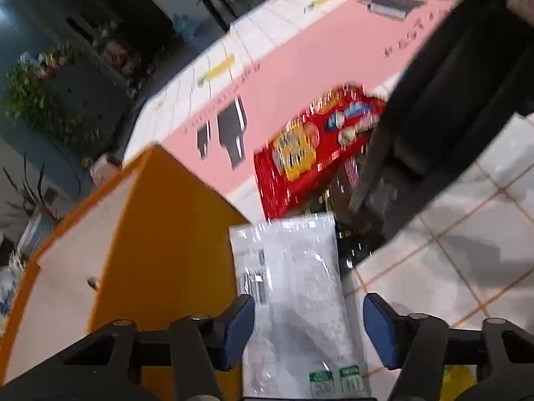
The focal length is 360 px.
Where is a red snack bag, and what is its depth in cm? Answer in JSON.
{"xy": [299, 160], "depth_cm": 25.5}
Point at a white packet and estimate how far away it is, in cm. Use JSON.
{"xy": [302, 349], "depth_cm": 16.2}
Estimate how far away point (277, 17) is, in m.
0.640
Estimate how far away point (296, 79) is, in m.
0.401
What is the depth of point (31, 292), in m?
0.244
